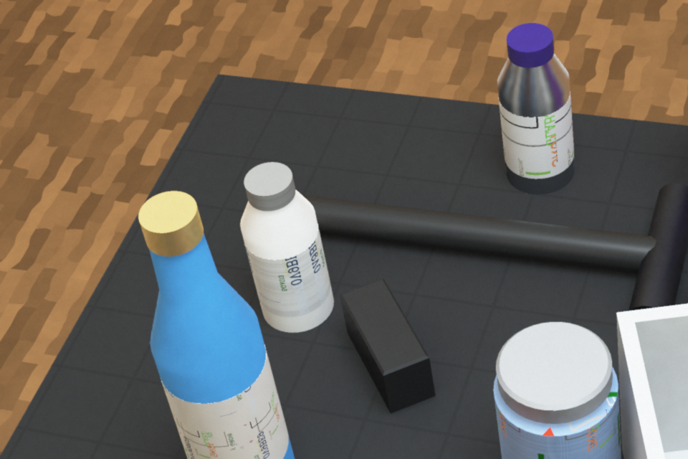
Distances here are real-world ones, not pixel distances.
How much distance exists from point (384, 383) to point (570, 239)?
16.5 cm

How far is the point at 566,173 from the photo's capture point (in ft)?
3.74

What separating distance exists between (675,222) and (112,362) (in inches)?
14.76

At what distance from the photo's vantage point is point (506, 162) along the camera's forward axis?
114.8 cm

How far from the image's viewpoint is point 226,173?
1206 millimetres

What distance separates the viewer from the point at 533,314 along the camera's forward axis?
106.9cm

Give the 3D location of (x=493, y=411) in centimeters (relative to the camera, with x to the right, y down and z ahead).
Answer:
(9.1, 11.1, 101.8)

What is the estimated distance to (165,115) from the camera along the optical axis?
8.392 ft

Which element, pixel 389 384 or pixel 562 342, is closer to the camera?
pixel 562 342

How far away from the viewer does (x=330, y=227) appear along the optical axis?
1.13 m

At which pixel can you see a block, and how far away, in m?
(388,346), 1.015 m

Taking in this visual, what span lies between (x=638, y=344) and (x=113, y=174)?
1.68 metres

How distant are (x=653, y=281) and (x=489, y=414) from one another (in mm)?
133

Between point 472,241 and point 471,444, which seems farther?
point 472,241

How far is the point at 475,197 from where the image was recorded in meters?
1.15

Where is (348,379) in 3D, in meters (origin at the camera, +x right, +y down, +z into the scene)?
(0.003, 0.094, 1.053)

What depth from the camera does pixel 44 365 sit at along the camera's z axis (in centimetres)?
222.4

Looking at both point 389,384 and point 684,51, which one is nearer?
point 389,384
